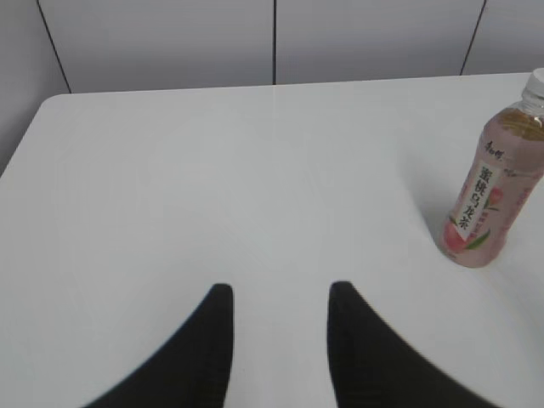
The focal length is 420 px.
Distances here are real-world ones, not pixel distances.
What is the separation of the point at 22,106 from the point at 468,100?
67.1cm

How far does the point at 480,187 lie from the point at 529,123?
0.226 feet

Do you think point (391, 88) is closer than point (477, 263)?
No

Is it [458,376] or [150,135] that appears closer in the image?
[458,376]

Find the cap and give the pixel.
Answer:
(535, 85)

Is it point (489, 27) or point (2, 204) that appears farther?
point (489, 27)

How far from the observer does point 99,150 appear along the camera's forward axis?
21.47 inches

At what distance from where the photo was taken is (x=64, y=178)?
19.86 inches

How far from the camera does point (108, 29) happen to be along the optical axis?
667 millimetres

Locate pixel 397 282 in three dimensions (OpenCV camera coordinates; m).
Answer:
(0.119, 0.088, 0.406)

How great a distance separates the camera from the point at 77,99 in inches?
25.10

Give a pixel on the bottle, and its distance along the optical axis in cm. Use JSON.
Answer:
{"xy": [489, 191], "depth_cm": 36.7}

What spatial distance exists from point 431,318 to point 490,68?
1.878 ft

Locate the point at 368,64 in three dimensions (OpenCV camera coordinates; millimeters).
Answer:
(165, -226, 740)

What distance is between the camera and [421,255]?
16.98 inches

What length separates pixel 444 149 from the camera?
567 millimetres

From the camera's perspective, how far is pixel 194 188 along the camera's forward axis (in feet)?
1.628

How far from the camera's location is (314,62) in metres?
0.730

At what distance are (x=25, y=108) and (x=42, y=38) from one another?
125 millimetres
